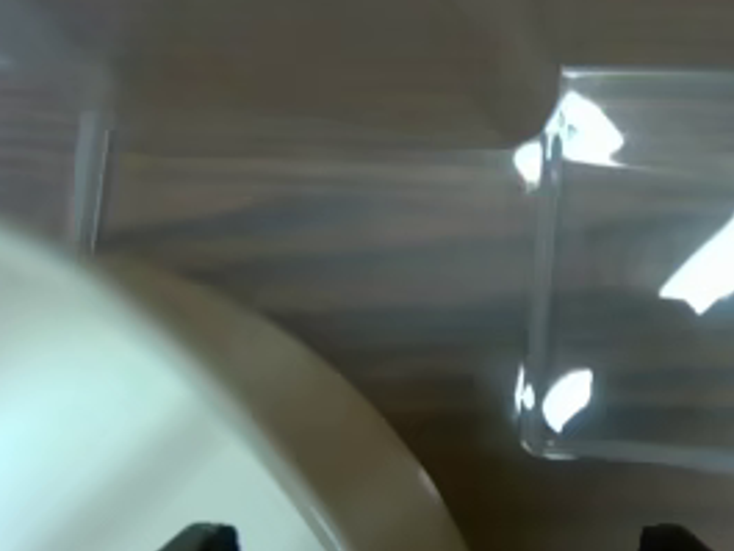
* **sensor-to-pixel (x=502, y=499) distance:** 18.0 centimetres
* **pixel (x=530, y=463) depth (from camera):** 18.0 centimetres
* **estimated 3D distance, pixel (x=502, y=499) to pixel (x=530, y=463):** 0.9 centimetres
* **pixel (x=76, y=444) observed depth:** 15.7 centimetres
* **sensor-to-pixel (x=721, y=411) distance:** 17.1 centimetres
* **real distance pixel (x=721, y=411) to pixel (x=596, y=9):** 8.6 centimetres
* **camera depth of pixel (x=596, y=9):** 18.4 centimetres
